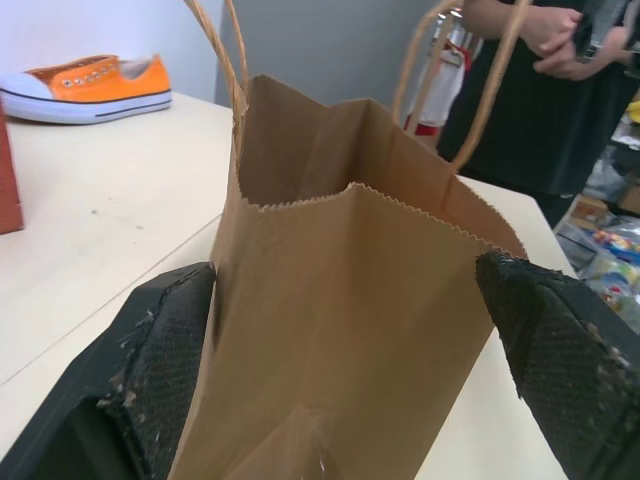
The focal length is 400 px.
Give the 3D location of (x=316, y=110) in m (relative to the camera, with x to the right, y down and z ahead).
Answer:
(-0.003, -0.074, 0.223)

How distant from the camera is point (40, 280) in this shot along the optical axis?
0.843 feet

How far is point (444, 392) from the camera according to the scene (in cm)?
12.5

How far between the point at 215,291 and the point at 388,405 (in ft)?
0.240

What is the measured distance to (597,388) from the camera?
0.060 m

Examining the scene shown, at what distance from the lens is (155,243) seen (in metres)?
0.325

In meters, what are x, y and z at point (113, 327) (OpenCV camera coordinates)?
(-0.036, 0.015, 0.067)

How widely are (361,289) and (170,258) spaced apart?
0.235m

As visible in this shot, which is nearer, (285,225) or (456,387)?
(285,225)

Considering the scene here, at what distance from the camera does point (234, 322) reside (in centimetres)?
9.4

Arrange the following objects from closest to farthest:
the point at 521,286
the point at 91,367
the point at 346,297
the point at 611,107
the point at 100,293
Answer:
the point at 91,367 → the point at 521,286 → the point at 346,297 → the point at 100,293 → the point at 611,107

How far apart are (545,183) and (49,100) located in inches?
36.24

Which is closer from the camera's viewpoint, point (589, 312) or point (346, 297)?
point (589, 312)

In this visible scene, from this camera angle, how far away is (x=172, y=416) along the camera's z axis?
68 millimetres

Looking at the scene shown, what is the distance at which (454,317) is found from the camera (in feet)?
0.373

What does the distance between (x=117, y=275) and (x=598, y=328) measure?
11.39 inches

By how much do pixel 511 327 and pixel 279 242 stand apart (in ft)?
0.178

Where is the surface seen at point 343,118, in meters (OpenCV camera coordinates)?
(0.012, -0.071, 0.226)

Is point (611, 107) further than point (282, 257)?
Yes

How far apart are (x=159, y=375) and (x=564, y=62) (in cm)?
87.2

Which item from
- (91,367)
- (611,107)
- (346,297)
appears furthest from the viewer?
(611,107)

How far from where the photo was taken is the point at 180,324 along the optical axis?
7.5 cm

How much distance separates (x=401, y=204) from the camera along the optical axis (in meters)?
0.104
